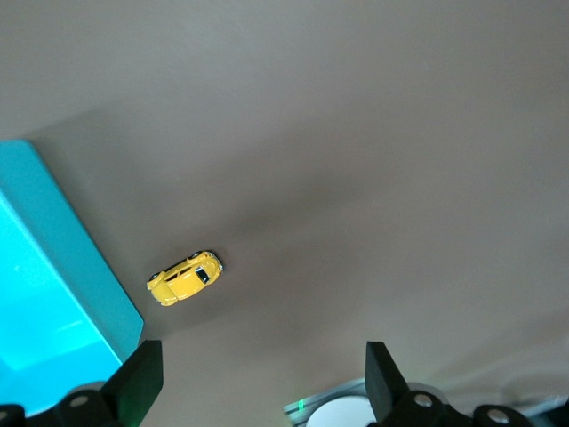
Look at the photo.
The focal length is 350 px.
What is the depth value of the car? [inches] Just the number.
17.4

